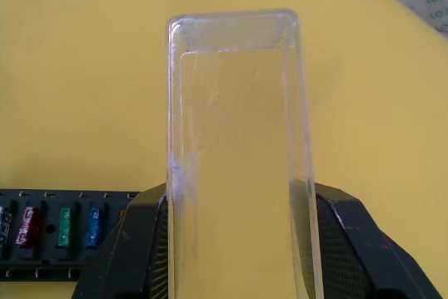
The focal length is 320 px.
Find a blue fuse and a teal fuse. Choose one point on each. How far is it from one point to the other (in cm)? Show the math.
Blue fuse: pixel (95, 213), depth ≈ 17.1 cm
Teal fuse: pixel (64, 240), depth ≈ 16.2 cm
Difference in the image plane ≈ 1.8 cm
Depth difference = 17.1 - 16.2 = 0.9 cm
Straight-line distance = √(difference in the image plane² + depth difference²) = √(1.8² + 0.9²) = 2.0 cm
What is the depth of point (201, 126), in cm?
9.7
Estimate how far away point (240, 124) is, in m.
0.10
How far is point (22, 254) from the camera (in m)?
0.16
